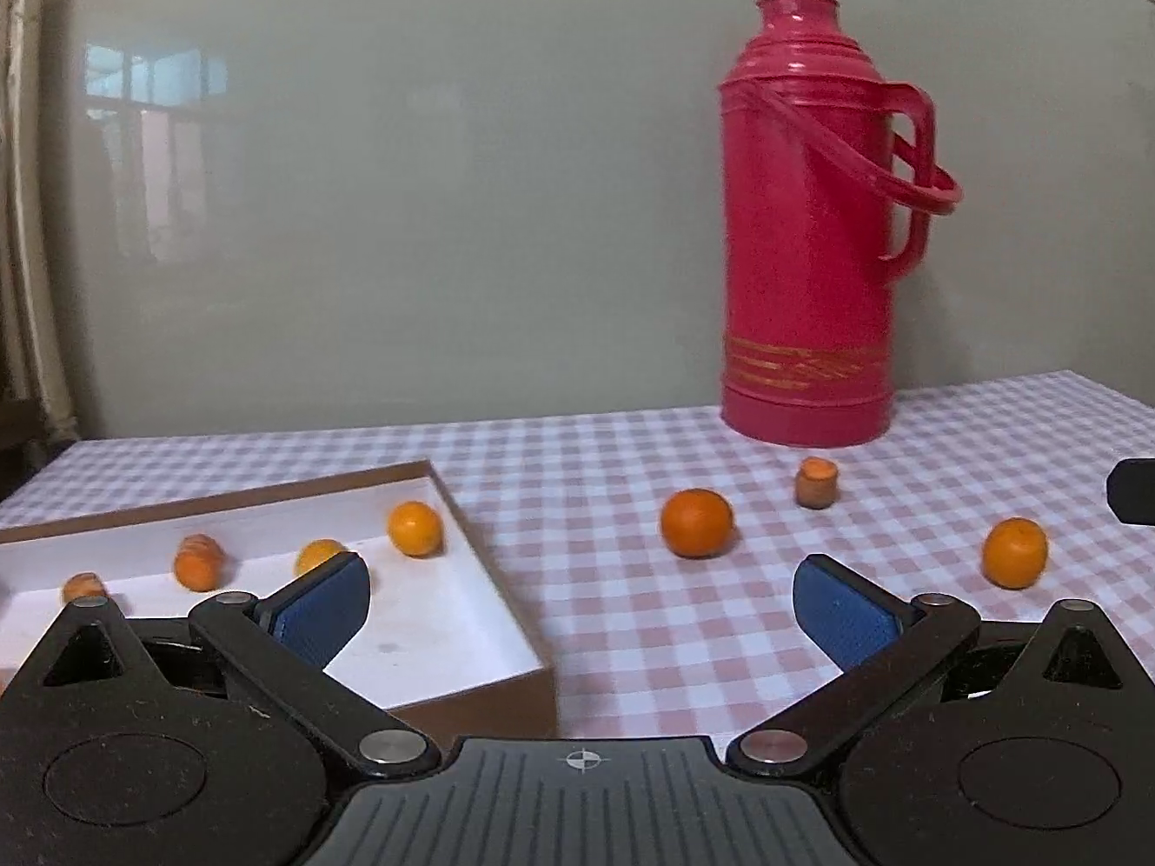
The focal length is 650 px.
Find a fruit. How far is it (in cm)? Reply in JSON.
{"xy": [697, 517], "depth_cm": 34.6}
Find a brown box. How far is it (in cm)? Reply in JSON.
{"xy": [446, 651], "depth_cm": 28.2}
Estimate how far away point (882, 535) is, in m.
0.360
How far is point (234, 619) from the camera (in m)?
0.084
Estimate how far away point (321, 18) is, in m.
0.509
